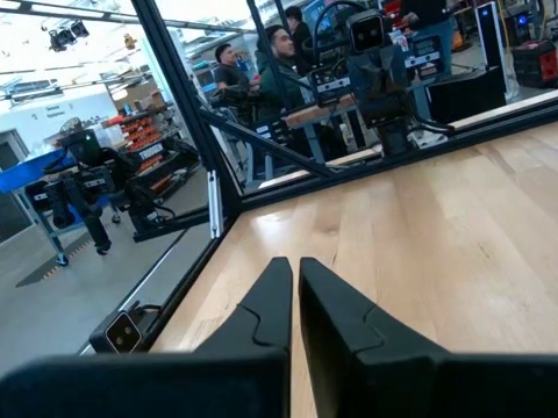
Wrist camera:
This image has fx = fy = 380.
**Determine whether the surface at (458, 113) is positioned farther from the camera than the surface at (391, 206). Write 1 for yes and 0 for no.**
1

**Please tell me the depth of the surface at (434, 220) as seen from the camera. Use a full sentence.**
The surface at (434, 220) is at a depth of 48.8 cm.

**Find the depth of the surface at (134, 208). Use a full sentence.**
Measured from the camera, the surface at (134, 208) is 89.0 cm away.

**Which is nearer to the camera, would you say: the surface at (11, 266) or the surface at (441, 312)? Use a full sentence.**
Between the surface at (11, 266) and the surface at (441, 312), the lens is nearest to the surface at (441, 312).

